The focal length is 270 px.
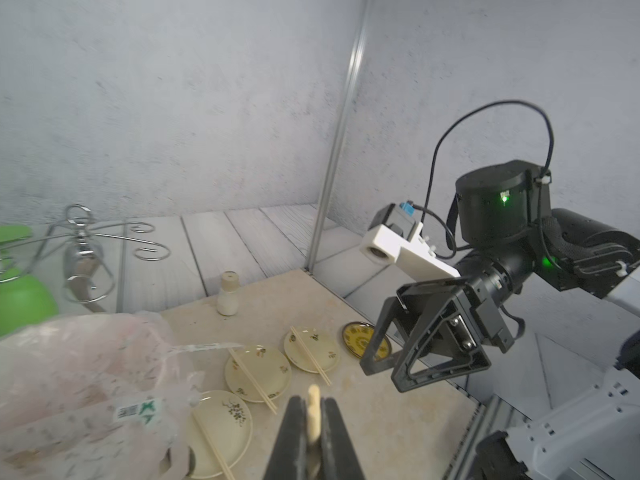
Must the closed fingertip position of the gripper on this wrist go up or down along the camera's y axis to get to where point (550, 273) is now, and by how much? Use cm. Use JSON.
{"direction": "up", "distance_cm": 2.5}

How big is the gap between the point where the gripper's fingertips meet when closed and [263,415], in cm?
52.2

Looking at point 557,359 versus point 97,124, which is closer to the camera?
point 97,124

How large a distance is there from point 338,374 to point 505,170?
56.0 cm

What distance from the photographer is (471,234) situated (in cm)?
27.6

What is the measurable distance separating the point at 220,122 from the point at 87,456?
61.4 centimetres

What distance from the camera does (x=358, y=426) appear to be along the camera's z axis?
0.56 m

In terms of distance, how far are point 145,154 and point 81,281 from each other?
277mm

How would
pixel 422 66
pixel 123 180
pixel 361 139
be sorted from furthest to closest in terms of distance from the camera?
1. pixel 361 139
2. pixel 422 66
3. pixel 123 180

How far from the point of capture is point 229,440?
460 millimetres

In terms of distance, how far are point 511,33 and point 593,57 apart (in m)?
0.15

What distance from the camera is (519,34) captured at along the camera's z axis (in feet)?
2.02

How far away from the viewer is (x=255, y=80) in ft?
2.17

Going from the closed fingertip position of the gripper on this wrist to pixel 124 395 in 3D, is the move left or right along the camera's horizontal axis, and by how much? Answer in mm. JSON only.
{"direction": "left", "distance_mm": 200}

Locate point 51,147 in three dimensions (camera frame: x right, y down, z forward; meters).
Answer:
(-0.463, -0.149, 0.443)

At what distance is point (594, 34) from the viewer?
0.55 m

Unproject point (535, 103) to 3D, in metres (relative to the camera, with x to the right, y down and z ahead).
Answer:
(0.454, -0.270, 0.614)

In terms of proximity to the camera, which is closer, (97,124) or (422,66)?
(97,124)

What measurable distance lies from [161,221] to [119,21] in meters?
0.36

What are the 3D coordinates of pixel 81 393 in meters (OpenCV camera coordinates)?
(-0.261, 0.157, 0.270)

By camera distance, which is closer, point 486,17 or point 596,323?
point 596,323

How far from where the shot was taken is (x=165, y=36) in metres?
0.50

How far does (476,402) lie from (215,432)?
66.4 centimetres

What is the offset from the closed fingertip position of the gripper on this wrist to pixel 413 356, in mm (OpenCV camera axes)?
(78, 31, 121)

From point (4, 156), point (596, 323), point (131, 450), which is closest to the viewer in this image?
point (131, 450)

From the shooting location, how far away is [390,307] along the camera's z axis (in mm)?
272

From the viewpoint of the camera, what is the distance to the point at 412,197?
0.82m
